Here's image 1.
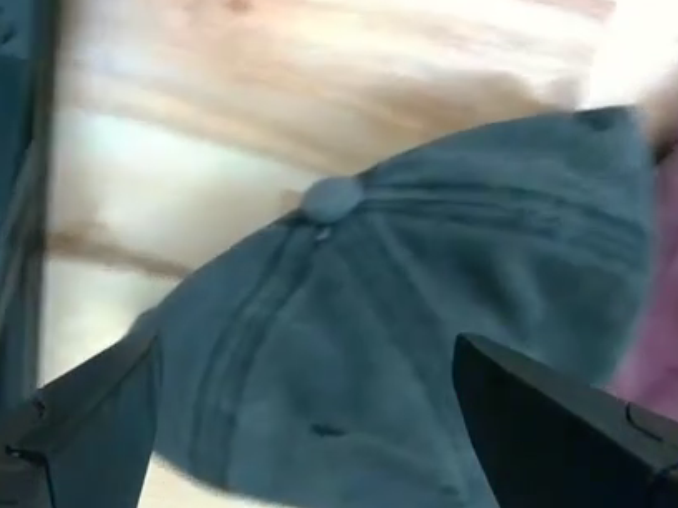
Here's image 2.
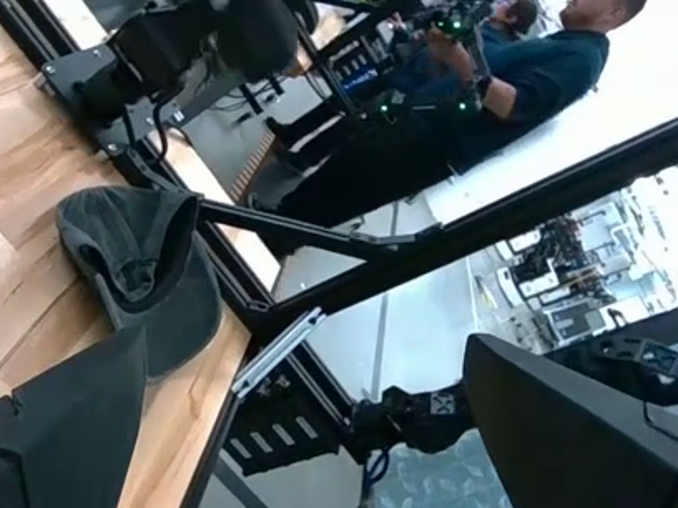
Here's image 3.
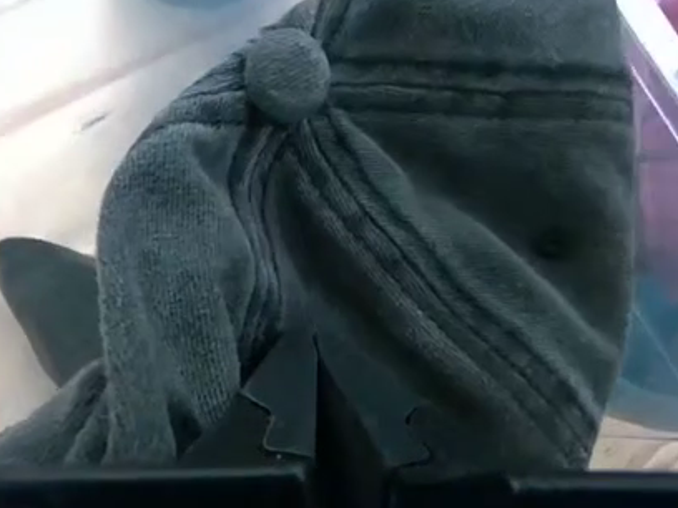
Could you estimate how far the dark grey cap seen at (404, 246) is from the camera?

roughly 11.1 centimeters

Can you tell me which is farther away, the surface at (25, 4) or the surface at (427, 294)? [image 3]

the surface at (25, 4)

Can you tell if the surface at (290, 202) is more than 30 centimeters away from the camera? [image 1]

no

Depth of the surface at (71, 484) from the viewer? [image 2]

roughly 6.7 centimeters

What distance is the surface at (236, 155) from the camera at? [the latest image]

roughly 10.7 centimeters

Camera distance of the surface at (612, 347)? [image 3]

roughly 12.5 centimeters

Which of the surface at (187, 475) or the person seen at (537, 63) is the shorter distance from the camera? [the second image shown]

the surface at (187, 475)

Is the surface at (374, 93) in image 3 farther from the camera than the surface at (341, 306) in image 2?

no

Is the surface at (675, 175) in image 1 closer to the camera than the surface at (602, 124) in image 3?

no

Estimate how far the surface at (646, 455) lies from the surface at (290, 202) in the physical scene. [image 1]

roughly 16.3 centimeters

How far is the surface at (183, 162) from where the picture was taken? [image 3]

roughly 9.9 centimeters

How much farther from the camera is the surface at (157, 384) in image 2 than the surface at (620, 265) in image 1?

37.4 centimeters

